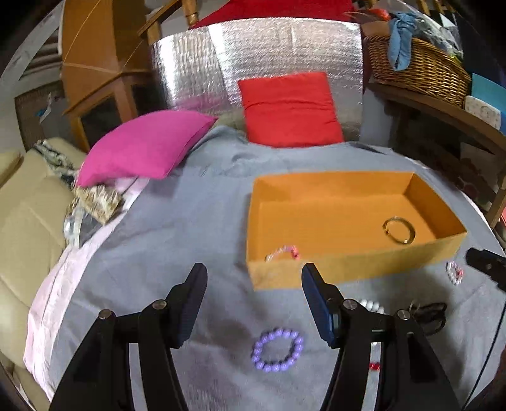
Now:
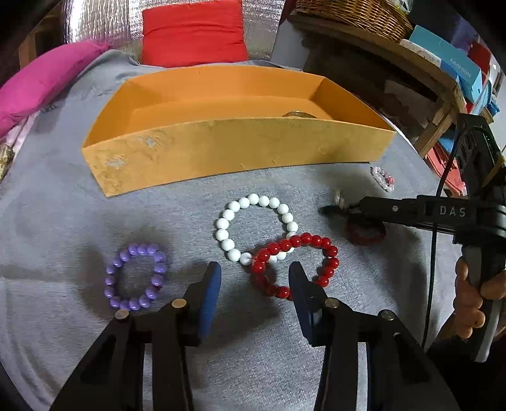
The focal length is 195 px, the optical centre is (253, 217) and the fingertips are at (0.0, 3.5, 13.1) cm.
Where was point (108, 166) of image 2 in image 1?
[266, 275]
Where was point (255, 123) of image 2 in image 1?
[371, 255]
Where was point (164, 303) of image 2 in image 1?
[297, 368]
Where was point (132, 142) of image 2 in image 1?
[289, 264]
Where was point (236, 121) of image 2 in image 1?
[360, 255]
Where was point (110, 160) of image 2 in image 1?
[269, 272]
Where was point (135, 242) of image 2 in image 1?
[281, 328]
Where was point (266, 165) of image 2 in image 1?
[372, 276]
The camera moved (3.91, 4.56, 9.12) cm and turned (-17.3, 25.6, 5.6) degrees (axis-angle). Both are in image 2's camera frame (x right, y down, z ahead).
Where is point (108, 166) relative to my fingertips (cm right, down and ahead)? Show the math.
Match in image 1: (266, 275)
Lens distortion: too large to triangulate
Depth ≈ 12.5 cm
Right of the camera ≈ -12.0 cm
Down from the camera ≈ -4.3 cm
Offset = (right, down, depth) - fingertips = (-12.0, -4.3, 12.5) - (0.0, 3.5, 13.1) = (-12.0, -7.8, -0.6) cm
Between the fingers? no
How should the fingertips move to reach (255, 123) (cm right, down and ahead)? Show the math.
Match in image 1: (371, 255)
Lens distortion: too large to triangulate
Depth ≈ 14.3 cm
Right of the camera ≈ 0.2 cm
Down from the camera ≈ -7.6 cm
Offset = (right, down, depth) - fingertips = (0.2, -7.6, 14.3) - (0.0, 3.5, 13.1) = (0.2, -11.1, 1.2) cm
Between the fingers? no
